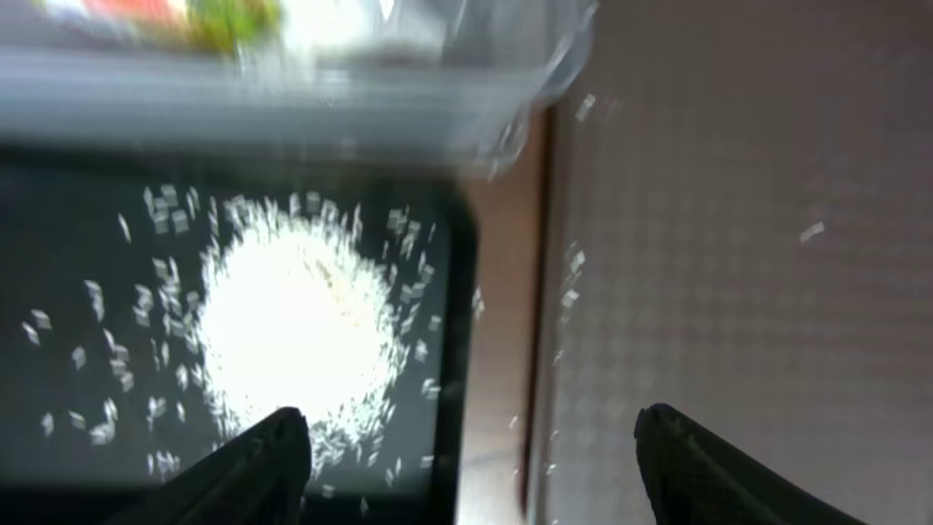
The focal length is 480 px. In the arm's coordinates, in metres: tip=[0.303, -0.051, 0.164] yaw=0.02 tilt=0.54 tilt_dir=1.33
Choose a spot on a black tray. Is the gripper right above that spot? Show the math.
Black tray: at (69, 480)
Where the gripper would land: (421, 342)
Gap right in the picture ~ -0.177 m
Gap up in the picture ~ -0.069 m
Picture right, in the arm's axes = (cos(yaw), sin(yaw)) = (cos(0.02), sin(0.02)) = (1.000, 0.020)
Picture up, in the arm's axes = (-sin(yaw), cos(yaw)) = (-0.020, 1.000)
Move = gap right * picture right + gap up * picture up = -0.177 * (1.000, 0.020) + (-0.069) * (-0.020, 1.000) = (-0.176, -0.073) m
Target = tip + move = (0.303, -0.051) + (-0.176, -0.073) = (0.127, -0.124) m
Distance to move = sqrt((-0.176)**2 + (-0.073)**2) = 0.191 m
Lined up (within 0.02 m)? 0.191 >= 0.02, so no
